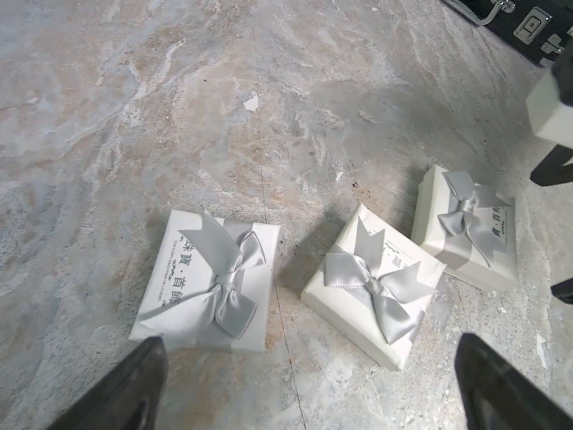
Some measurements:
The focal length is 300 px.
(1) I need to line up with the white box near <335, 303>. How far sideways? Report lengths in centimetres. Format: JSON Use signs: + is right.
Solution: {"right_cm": 1.6}
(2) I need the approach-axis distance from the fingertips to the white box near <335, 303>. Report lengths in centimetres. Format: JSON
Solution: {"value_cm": 7.3}
